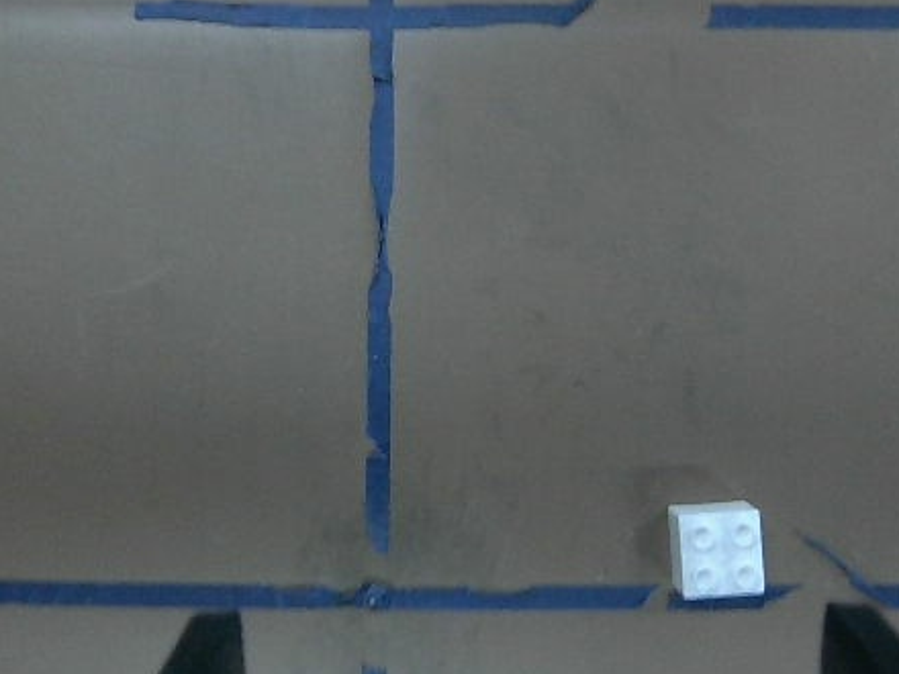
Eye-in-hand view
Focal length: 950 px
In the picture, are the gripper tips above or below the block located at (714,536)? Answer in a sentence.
In the picture, the gripper tips are below the block located at (714,536).
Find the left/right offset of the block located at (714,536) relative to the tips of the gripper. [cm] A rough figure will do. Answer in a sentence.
Measured sideways from the fingers, the position of the block located at (714,536) is 9 centimetres right.
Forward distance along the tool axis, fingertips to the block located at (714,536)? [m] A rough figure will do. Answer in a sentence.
Looking down the gripper's axis, the fingertips are behind the block located at (714,536) by 0.20 metres.
